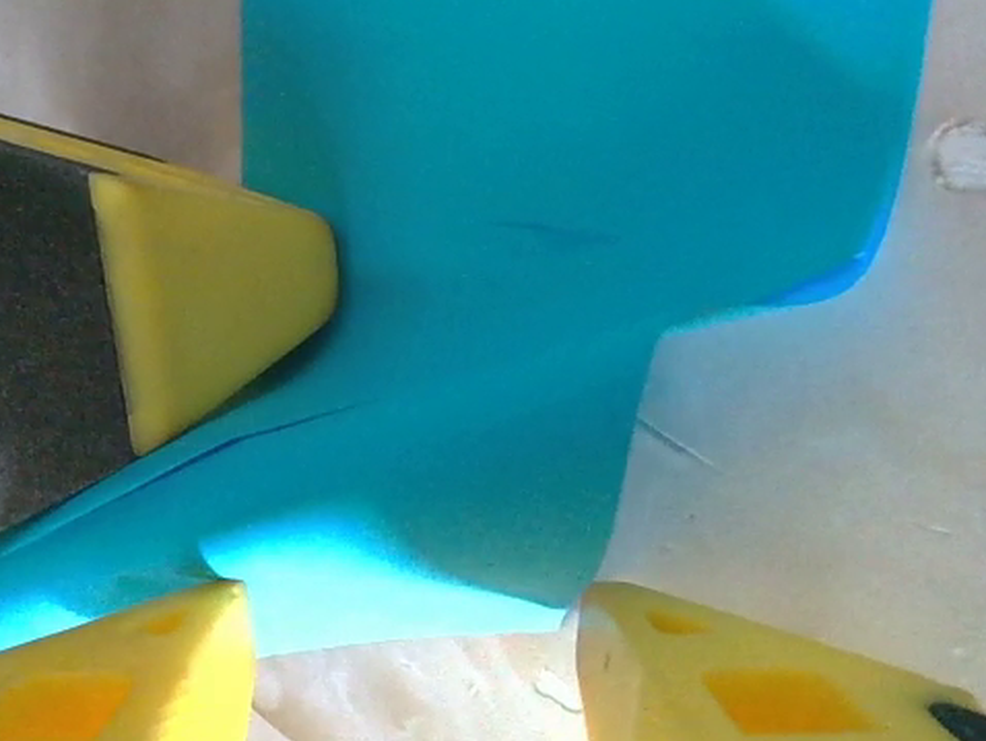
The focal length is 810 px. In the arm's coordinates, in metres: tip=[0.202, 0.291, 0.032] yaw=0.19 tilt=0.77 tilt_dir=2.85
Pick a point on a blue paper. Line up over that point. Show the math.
Blue paper: at (584, 65)
Where the gripper would land: (501, 574)
Offset right in the picture ≈ 0.008 m
Offset up in the picture ≈ 0.064 m
Picture right, in the arm's axes = (cos(yaw), sin(yaw)) = (cos(0.19), sin(0.19)) = (0.982, 0.189)
Picture up, in the arm's axes = (-sin(yaw), cos(yaw)) = (-0.189, 0.982)
Move = offset right × picture right + offset up × picture up = 0.008 × (0.982, 0.189) + 0.064 × (-0.189, 0.982) = (-0.004, 0.064) m
New position = tip + move = (0.202, 0.291) + (-0.004, 0.064) = (0.198, 0.355) m
Length of the move = √((-0.004)² + 0.064²) = 0.064 m
Lined up before moving (within 0.02 m)? 0.064 ≥ 0.02, so no
